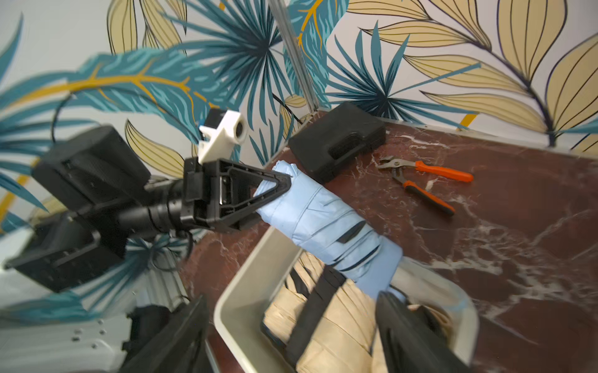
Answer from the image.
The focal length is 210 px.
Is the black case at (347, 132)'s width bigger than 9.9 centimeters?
yes
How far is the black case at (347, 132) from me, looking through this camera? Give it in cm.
57.7 centimeters
